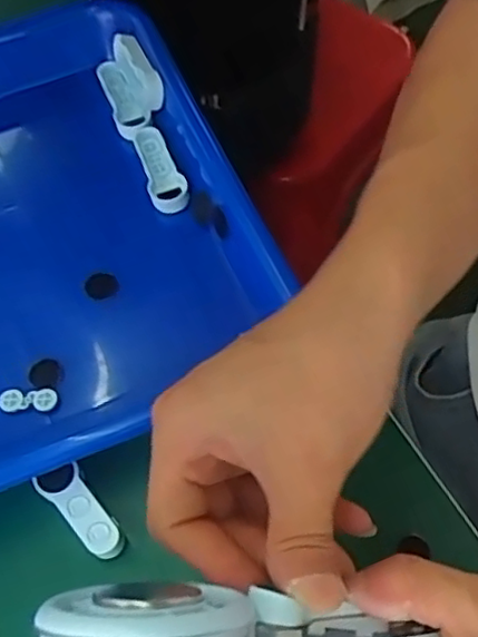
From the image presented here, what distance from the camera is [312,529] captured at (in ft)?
0.690

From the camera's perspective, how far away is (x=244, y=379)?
220 mm

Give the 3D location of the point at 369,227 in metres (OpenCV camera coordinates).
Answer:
(0.045, -0.030, 0.247)

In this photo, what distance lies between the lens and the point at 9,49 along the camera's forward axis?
1.339 feet

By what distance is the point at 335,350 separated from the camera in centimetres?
21.7

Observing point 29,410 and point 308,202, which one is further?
point 308,202

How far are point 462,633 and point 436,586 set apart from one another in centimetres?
1.6

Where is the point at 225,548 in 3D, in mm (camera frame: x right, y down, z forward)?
(-4, 73, 221)

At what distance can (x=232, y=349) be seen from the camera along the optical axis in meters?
0.235

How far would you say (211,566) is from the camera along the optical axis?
21.8 cm

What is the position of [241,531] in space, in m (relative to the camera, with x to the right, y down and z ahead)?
(0.001, 0.072, 0.234)

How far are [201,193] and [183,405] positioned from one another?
175 mm

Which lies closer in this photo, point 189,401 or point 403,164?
point 189,401

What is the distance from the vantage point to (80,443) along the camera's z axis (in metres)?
0.287

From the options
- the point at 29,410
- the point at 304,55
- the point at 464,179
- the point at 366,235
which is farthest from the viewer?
the point at 304,55

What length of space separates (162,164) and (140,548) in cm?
19.6

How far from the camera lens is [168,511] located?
0.722ft

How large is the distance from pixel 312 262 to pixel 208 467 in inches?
25.18

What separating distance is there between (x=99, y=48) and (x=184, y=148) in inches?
3.18

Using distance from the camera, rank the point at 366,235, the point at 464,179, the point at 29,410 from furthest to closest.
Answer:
1. the point at 29,410
2. the point at 464,179
3. the point at 366,235

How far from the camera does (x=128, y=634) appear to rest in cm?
16.5

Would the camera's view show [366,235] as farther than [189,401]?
Yes

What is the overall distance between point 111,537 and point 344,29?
68.9cm
